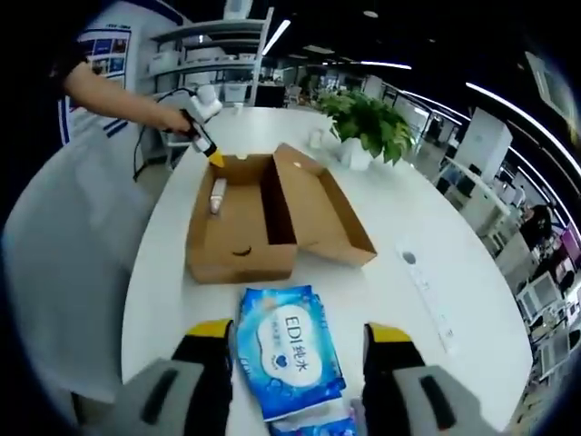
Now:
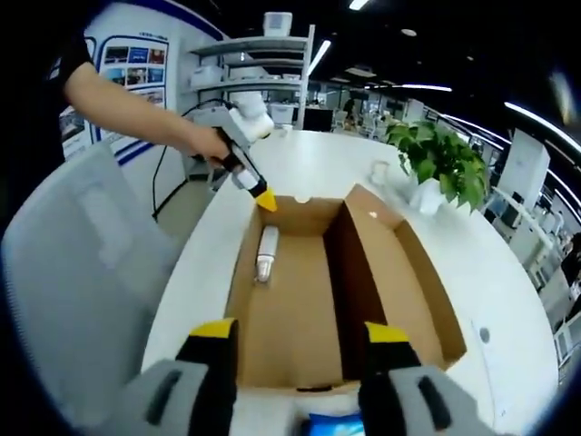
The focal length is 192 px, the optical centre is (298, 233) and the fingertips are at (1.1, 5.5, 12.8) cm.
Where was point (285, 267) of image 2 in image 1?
[231, 207]
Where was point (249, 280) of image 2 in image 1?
[204, 213]
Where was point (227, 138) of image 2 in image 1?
[189, 117]
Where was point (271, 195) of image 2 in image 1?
[220, 155]
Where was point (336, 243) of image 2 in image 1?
[269, 188]
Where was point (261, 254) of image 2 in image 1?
[213, 195]
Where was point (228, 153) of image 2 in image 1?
[189, 127]
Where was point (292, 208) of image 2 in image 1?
[235, 164]
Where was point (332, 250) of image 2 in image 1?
[266, 192]
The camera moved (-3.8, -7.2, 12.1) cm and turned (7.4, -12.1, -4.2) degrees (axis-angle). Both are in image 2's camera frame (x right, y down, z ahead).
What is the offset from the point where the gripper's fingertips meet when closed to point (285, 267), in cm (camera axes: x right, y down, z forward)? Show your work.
Same point in image 1: (231, 207)
Lens distortion: too large to triangulate
Depth: about 31.8 cm
Right of the camera = (x - centre x) * depth / focal length = (285 - 298) * 31.8 / 192 = -2.2 cm
Down from the camera = (y - centre y) * depth / focal length = (267 - 233) * 31.8 / 192 = 5.6 cm
From the fingertips = (right, down, depth) - fingertips = (-2.2, 5.6, 31.8) - (1.1, 5.5, 12.8) = (-3.3, 0.1, 19.0) cm
Between the fingers? no
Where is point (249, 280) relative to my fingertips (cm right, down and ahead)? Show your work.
Same point in image 1: (204, 213)
Lens distortion: too large to triangulate
Depth: about 25.6 cm
Right of the camera: about -6.9 cm
Down from the camera: about 6.5 cm
From the fingertips = (right, down, depth) - fingertips = (-6.9, 6.5, 25.6) - (1.1, 5.5, 12.8) = (-8.0, 1.0, 12.8) cm
Between the fingers? no
